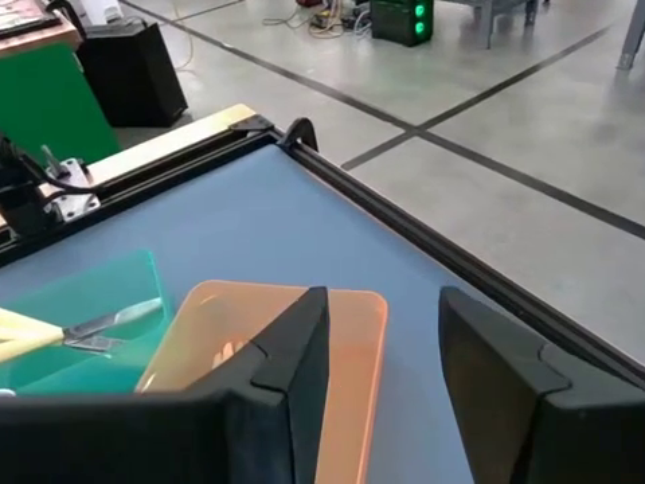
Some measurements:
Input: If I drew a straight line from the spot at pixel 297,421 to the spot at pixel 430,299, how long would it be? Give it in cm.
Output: 40.1
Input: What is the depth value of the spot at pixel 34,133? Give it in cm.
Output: 164.2
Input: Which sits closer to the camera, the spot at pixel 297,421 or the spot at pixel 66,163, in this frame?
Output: spot at pixel 297,421
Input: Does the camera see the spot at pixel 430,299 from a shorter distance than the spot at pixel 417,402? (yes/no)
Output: no
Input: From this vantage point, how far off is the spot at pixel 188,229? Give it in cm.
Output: 59.1
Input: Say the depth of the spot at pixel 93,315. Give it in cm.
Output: 46.9
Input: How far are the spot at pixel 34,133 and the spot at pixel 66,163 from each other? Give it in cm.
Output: 116.7
